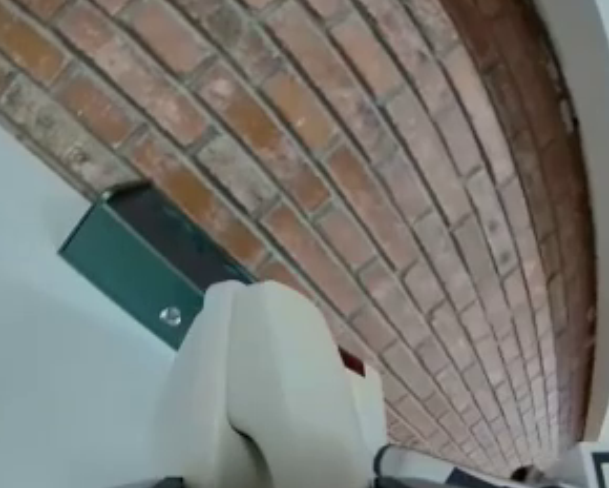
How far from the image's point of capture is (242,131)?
1.363ft

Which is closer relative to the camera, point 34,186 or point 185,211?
point 34,186

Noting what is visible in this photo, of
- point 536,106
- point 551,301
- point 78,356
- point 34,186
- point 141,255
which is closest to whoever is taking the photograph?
point 78,356

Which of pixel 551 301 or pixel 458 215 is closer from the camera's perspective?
pixel 458 215

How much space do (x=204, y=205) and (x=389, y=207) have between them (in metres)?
0.278

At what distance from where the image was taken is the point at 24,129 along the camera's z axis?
333 millimetres

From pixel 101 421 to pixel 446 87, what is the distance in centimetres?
58.1

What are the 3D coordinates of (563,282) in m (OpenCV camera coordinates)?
(0.661, 0.065, 0.695)

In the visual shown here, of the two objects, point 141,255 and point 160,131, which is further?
point 160,131

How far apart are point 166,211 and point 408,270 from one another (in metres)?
0.404

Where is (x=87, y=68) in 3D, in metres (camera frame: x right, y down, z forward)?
(-0.259, -0.232, 0.338)

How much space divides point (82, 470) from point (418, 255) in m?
0.549

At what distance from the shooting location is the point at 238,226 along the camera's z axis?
453 millimetres

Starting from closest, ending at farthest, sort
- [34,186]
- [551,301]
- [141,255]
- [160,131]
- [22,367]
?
[22,367] → [141,255] → [34,186] → [160,131] → [551,301]

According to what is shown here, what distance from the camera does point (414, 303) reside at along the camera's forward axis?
0.587 m

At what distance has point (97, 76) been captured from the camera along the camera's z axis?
0.346m

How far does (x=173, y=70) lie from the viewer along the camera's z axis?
1.213ft

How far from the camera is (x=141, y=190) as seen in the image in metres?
0.352

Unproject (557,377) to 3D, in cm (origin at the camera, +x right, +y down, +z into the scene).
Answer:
(89.4, 41.0, 88.4)

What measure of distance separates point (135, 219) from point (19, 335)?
151 mm

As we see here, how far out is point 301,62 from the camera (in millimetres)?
405

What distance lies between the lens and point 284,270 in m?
0.495

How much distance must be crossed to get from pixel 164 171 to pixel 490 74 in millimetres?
511
